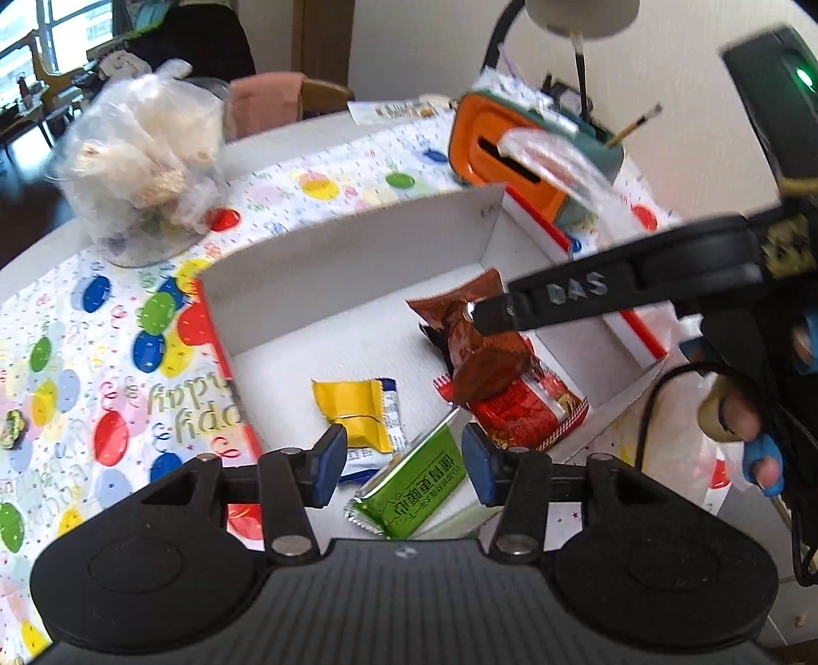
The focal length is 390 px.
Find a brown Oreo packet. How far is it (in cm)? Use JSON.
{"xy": [486, 366], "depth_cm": 27.3}
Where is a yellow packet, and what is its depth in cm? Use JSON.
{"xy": [356, 405], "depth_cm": 26.8}
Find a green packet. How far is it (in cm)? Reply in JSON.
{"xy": [410, 488], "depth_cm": 24.7}
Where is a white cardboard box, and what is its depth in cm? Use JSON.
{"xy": [308, 303], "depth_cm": 31.7}
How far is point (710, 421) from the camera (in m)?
0.114
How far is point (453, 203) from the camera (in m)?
0.315
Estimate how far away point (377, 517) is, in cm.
23.7
